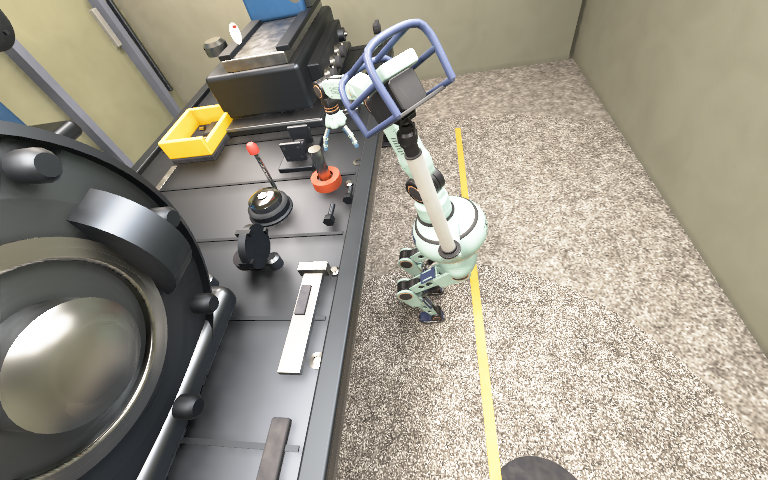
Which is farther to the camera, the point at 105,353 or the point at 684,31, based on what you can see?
the point at 684,31

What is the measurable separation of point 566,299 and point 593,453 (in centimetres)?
77.8

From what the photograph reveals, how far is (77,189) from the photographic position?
751 mm

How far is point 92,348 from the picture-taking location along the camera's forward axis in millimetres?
658

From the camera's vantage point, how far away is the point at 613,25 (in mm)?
2789

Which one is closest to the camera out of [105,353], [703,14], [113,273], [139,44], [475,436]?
[105,353]

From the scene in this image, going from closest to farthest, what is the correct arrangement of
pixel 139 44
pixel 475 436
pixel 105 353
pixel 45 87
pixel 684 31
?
pixel 105 353 < pixel 475 436 < pixel 684 31 < pixel 45 87 < pixel 139 44

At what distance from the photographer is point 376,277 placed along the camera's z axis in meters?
2.27

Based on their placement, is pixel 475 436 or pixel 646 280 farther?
pixel 646 280

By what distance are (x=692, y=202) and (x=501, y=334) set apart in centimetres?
144.4

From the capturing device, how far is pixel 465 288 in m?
2.10

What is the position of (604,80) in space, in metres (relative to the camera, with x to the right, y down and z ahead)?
(2.013, -1.456, 2.985)

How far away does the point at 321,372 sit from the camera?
3.369 ft

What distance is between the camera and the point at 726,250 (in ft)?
5.83

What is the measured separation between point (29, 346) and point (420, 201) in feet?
3.66

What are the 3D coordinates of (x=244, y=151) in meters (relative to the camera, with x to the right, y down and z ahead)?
(-0.861, -0.546, 2.019)

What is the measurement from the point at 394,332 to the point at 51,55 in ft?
12.81

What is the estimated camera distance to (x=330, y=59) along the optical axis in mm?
2138

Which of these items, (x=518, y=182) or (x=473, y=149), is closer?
(x=518, y=182)

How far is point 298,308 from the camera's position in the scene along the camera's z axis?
118.0cm

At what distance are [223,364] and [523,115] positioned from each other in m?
3.22

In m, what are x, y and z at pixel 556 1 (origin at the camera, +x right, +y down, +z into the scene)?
(1.720, -2.378, 3.261)

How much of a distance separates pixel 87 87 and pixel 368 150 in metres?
3.39
